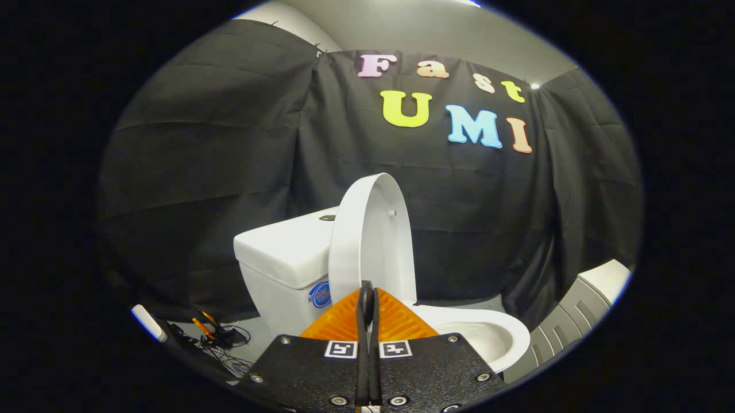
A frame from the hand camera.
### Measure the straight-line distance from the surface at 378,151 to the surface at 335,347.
~92.3 centimetres

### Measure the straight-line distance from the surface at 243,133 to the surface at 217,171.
~22.6 centimetres

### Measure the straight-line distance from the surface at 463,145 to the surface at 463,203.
~35.5 centimetres

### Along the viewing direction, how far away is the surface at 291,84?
~72.4 centimetres

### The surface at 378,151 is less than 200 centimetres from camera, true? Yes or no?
yes

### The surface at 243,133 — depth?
~61.3 centimetres

